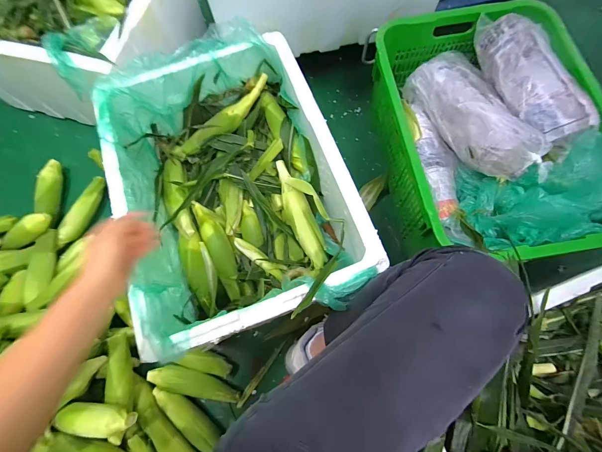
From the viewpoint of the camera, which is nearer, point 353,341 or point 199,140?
point 353,341

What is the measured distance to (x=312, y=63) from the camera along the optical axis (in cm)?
102.9

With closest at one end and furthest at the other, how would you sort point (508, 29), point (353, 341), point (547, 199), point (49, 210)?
point (353, 341) → point (547, 199) → point (508, 29) → point (49, 210)

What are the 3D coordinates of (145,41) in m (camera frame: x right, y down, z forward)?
(-0.397, -0.470, 0.735)

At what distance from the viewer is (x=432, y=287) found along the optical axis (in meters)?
0.337

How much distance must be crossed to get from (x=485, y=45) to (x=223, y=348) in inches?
39.04

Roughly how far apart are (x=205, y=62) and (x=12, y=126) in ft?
2.914

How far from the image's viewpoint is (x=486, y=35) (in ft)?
2.218

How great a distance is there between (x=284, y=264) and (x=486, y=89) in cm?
65.3

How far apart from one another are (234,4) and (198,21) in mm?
323

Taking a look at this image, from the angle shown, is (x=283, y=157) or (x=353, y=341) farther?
(x=283, y=157)

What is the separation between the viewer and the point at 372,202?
2.822 feet

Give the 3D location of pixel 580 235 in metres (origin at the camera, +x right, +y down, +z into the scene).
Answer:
(0.511, 0.018, 0.528)

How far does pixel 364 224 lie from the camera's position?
52.9 centimetres

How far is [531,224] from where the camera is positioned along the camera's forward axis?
21.86 inches

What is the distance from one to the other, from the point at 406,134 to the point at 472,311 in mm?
403

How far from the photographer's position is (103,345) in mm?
691

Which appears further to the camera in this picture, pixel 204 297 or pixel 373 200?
pixel 373 200

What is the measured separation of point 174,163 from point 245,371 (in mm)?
583

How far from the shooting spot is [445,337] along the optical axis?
0.309 m

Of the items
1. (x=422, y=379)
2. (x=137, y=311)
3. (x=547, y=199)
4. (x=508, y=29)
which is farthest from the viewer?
(x=508, y=29)

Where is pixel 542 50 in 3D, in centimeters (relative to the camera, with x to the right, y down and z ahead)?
(51.4, -37.4, 61.5)

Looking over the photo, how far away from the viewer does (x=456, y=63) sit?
74.1 centimetres
